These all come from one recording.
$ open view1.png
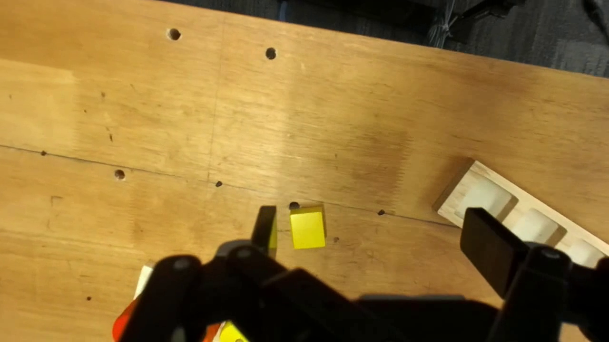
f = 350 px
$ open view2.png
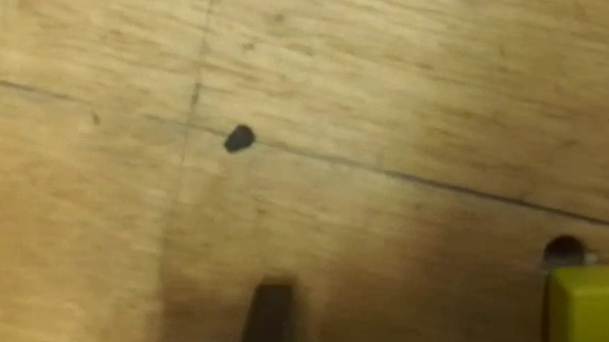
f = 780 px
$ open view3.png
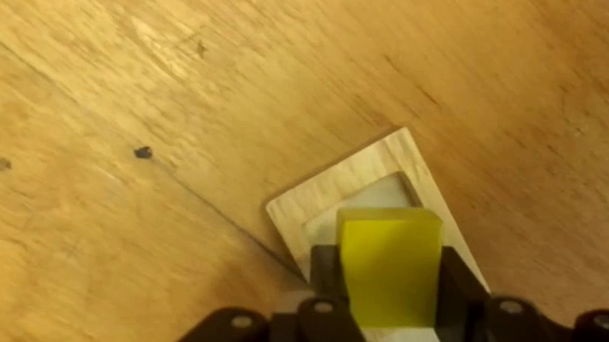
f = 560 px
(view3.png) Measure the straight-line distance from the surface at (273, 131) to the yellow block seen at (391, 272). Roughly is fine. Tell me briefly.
About 7cm, straight-line.

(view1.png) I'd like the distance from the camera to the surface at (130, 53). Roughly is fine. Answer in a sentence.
The camera is 29cm from the surface at (130, 53).

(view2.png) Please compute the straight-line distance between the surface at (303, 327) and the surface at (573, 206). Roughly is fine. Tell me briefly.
Best guess: 6cm.

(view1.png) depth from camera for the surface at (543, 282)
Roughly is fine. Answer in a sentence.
The camera is 9cm from the surface at (543, 282).

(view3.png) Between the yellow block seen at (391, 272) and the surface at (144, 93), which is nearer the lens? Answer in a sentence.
Pretty sure it's the yellow block seen at (391, 272).

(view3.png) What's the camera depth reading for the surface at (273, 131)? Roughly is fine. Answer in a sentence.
It's roughly 19cm from the lens.

